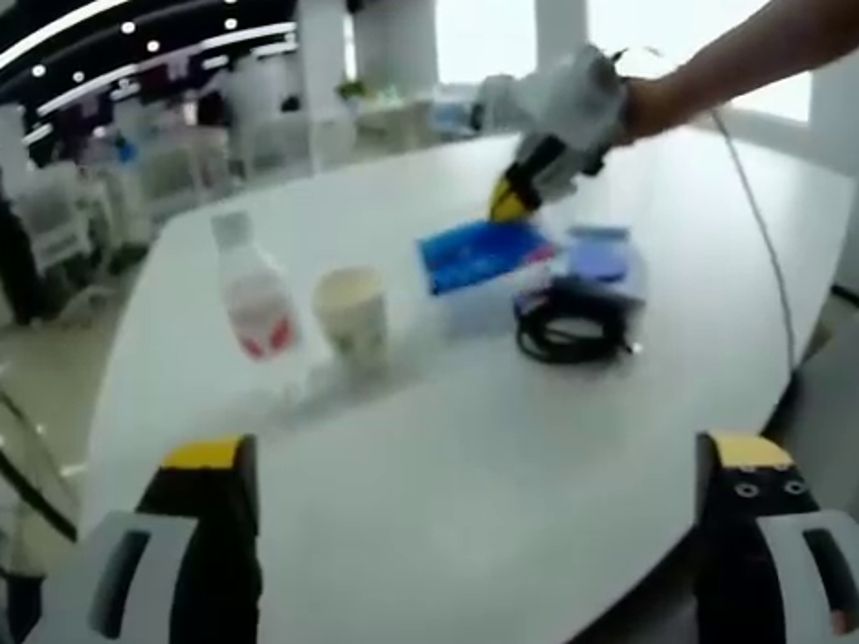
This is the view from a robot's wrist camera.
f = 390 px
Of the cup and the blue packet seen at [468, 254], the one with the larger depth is the blue packet.
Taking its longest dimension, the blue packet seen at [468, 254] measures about 11.9 cm.
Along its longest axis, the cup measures 9.1 cm.
